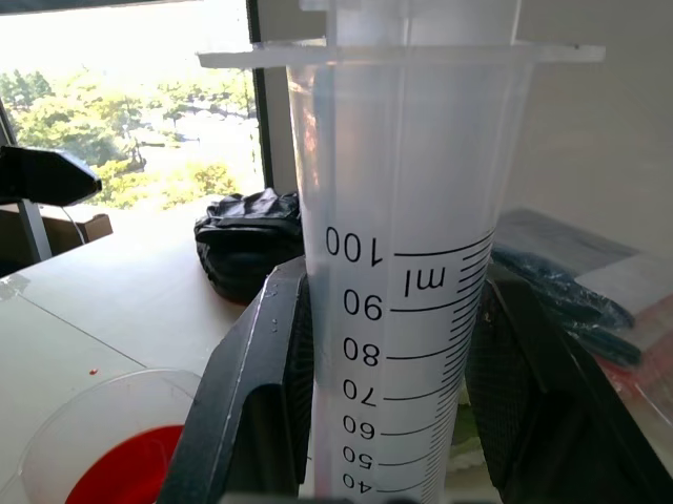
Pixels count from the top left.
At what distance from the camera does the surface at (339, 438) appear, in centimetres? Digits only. 8.6
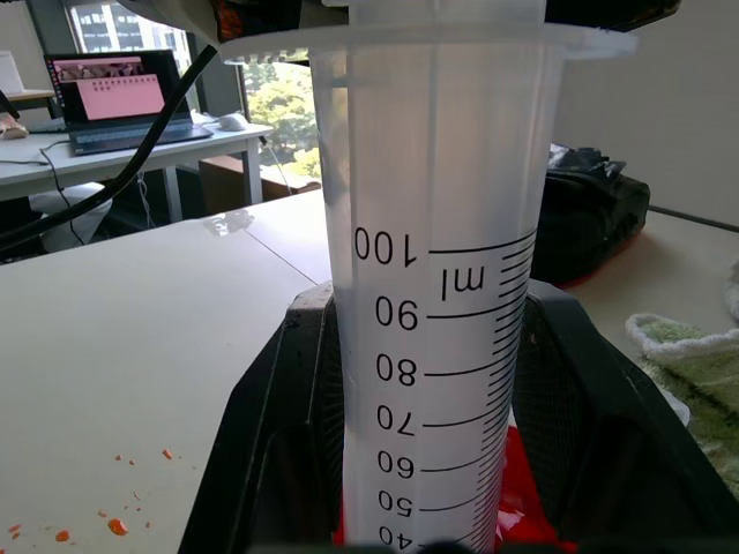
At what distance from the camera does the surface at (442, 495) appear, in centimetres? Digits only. 8.4
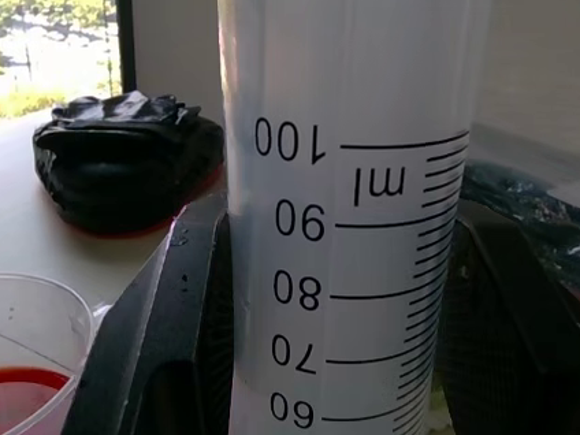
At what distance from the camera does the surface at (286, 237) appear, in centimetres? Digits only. 6.9
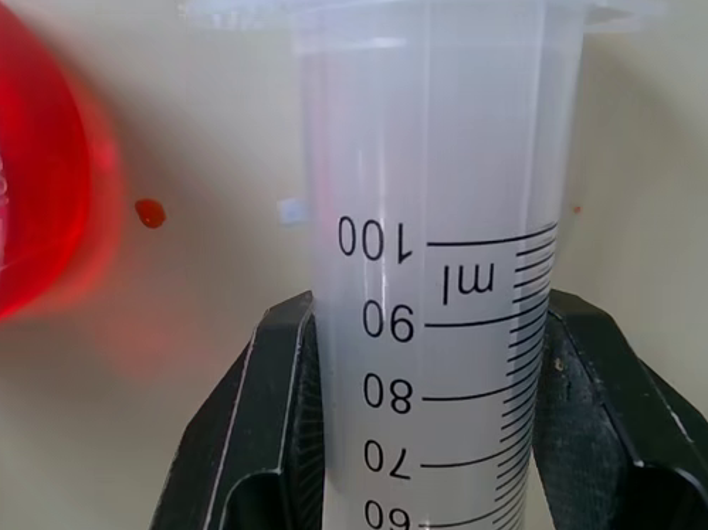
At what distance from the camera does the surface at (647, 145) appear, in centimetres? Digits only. 9.5
